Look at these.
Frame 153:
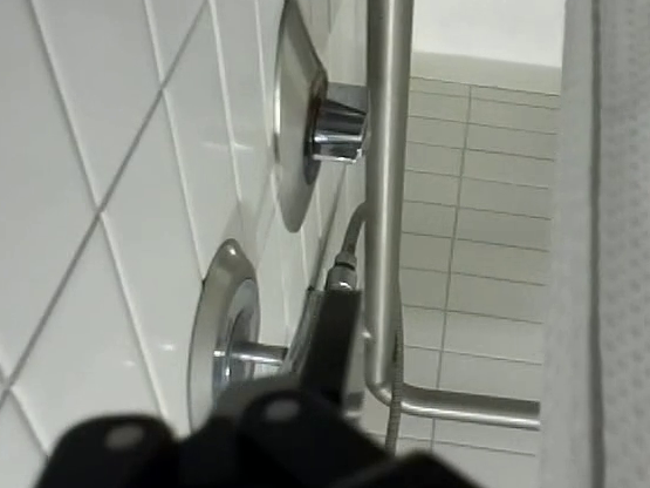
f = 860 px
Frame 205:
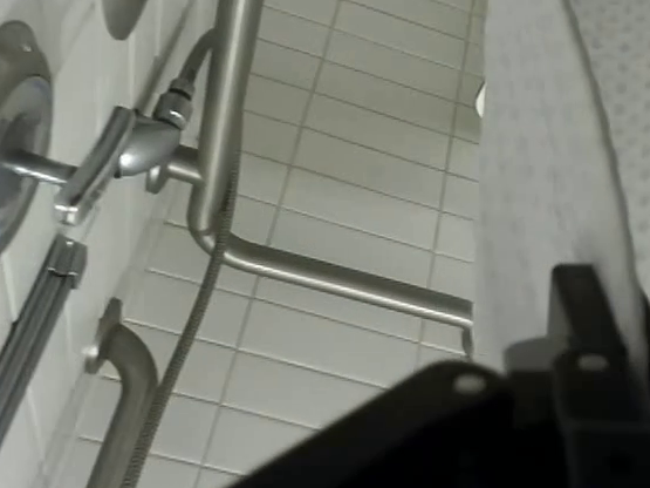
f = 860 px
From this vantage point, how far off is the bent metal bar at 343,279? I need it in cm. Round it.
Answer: 118
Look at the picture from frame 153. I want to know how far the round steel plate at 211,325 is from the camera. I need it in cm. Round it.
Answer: 51
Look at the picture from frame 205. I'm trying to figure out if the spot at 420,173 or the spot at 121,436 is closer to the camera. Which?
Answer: spot at 121,436
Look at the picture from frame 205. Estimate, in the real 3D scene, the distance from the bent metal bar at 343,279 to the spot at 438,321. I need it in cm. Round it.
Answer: 16
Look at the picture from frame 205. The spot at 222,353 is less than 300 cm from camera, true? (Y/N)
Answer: Y
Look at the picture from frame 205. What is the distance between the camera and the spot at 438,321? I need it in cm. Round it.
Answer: 122
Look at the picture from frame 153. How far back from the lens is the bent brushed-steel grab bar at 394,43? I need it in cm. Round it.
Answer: 72
